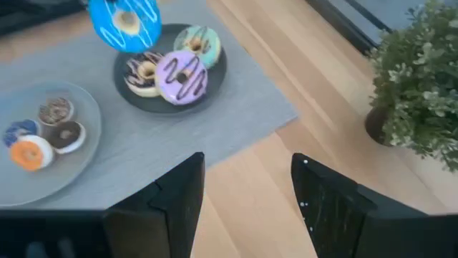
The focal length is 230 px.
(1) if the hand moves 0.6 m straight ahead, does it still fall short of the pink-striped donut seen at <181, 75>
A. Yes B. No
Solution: B
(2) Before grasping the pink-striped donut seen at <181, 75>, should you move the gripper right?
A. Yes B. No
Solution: B
